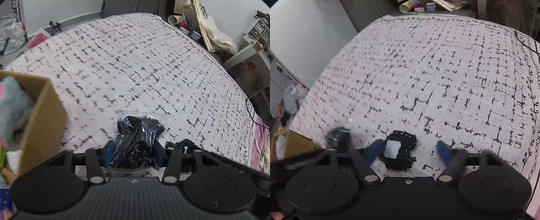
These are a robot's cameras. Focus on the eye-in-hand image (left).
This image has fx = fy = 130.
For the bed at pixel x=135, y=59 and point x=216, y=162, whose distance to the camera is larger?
bed at pixel x=135, y=59
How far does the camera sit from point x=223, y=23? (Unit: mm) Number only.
543
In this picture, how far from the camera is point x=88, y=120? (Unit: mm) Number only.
187
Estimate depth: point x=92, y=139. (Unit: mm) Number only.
177
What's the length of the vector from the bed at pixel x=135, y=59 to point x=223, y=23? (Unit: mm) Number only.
859
